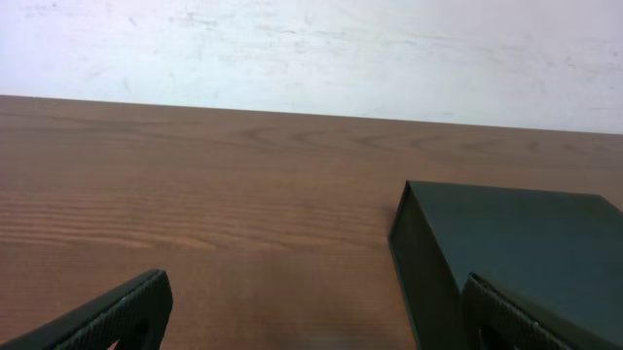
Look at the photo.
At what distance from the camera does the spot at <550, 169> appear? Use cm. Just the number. 53.2
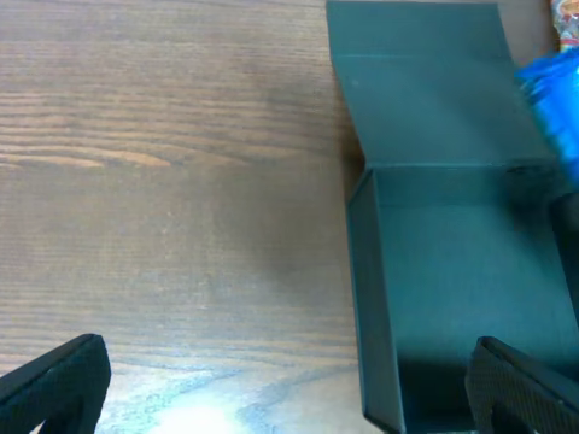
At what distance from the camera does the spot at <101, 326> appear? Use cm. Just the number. 31.6
